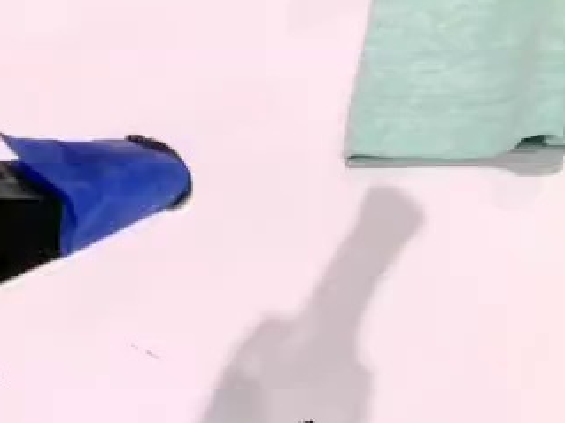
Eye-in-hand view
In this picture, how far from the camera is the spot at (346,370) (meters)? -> About 0.17 meters.
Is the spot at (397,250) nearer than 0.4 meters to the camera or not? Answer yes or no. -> yes
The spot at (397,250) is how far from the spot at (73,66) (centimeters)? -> I'd say 14 centimeters.
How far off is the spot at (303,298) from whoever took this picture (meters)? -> 0.19 meters, roughly.
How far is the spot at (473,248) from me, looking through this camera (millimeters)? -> Approximately 162 millimeters.
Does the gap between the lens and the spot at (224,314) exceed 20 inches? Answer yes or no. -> no
